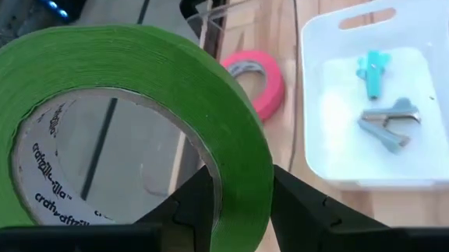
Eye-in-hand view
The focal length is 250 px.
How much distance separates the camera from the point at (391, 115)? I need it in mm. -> It's about 275 millimeters away.
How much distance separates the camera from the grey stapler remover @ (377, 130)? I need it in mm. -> Approximately 280 millimeters.
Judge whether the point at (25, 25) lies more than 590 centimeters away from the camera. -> No
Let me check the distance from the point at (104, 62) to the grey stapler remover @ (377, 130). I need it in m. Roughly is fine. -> Looks like 0.29 meters.
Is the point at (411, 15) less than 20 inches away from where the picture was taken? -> Yes
